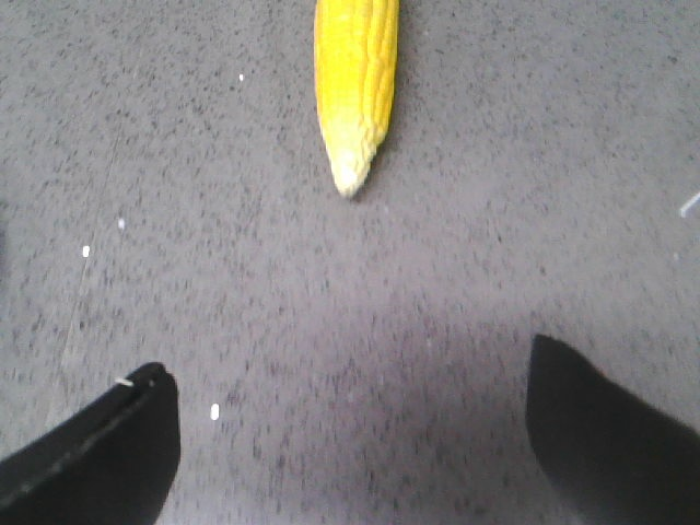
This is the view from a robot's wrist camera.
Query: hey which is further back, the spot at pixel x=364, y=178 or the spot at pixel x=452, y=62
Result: the spot at pixel x=452, y=62
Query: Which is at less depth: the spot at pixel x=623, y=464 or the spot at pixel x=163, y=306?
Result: the spot at pixel x=623, y=464
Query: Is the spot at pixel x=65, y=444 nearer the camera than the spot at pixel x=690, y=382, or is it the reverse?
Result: the spot at pixel x=65, y=444
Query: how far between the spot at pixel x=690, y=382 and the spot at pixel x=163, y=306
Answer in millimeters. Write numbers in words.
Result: two hundred sixty-one millimetres
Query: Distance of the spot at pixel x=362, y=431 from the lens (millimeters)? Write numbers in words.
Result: two hundred fifty millimetres
